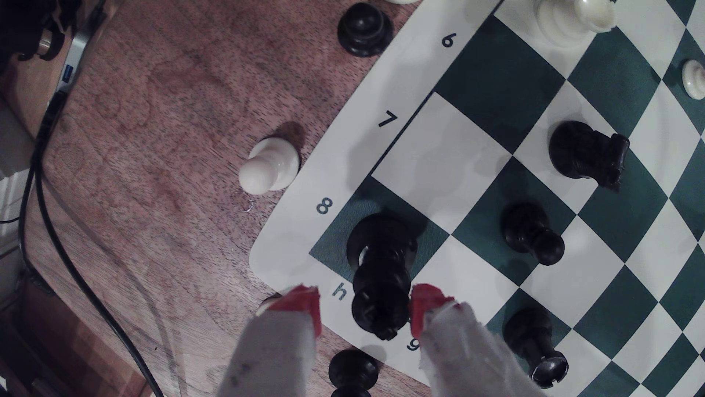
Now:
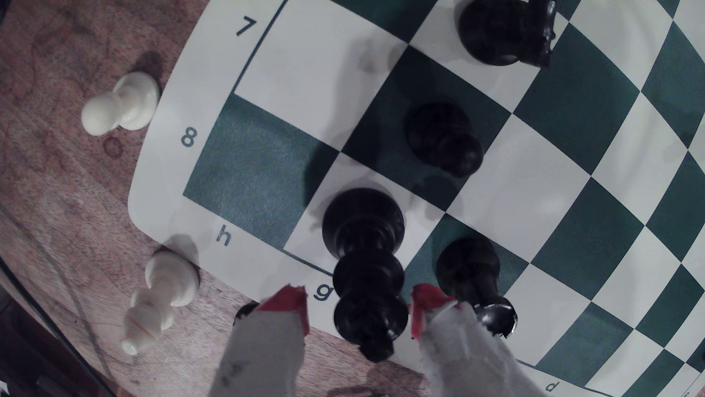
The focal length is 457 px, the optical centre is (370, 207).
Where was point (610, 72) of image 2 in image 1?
[649, 183]
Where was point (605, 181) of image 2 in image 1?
[634, 268]
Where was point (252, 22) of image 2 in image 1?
[393, 117]
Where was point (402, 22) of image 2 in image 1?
[509, 137]
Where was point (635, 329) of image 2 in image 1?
[641, 384]
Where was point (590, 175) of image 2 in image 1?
[624, 263]
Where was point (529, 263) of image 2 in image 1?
[571, 328]
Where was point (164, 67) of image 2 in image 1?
[306, 140]
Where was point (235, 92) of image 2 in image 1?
[371, 174]
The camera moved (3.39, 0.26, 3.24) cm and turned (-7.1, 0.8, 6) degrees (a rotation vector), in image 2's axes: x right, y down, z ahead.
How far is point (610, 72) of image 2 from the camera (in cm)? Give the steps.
Same point in image 1: (649, 183)
Lens distortion: too large to triangulate
Estimated depth: about 11.8 cm
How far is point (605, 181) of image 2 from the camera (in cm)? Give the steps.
Same point in image 1: (634, 268)
Lens distortion: too large to triangulate
Estimated depth: about 13.2 cm
